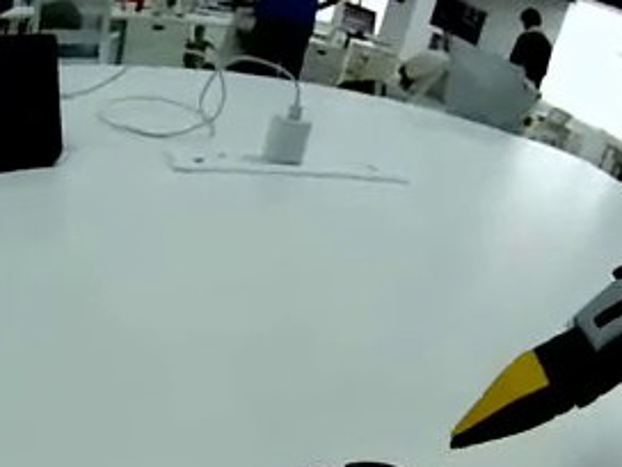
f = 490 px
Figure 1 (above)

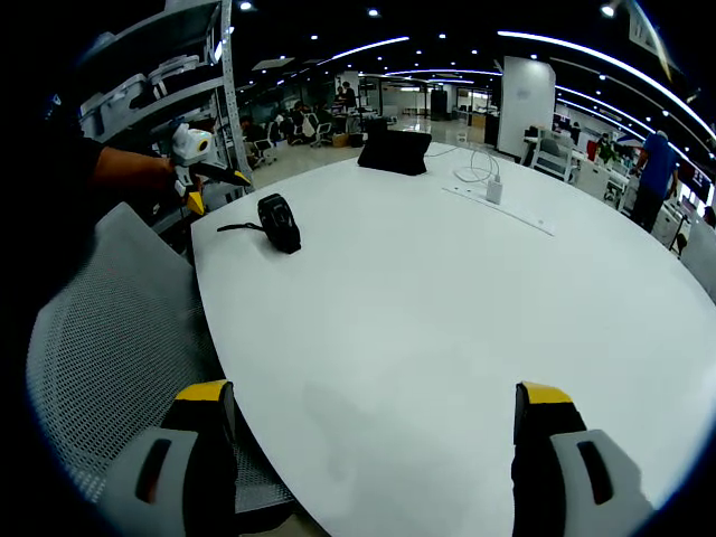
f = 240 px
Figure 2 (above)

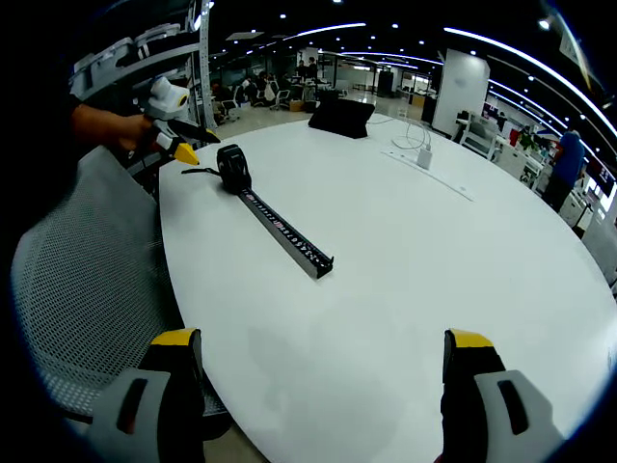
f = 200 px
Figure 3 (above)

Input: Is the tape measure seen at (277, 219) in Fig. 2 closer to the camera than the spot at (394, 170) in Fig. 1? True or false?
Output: true
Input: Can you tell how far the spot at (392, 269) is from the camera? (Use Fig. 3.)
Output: 250 mm
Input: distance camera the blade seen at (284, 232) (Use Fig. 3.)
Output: 277 mm
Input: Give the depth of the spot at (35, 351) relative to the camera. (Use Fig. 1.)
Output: 215 mm
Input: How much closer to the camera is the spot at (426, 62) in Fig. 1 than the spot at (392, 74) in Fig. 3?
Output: 1795 mm
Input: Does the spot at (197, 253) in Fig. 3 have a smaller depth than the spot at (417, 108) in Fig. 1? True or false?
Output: true
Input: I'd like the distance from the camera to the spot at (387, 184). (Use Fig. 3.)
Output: 403 mm
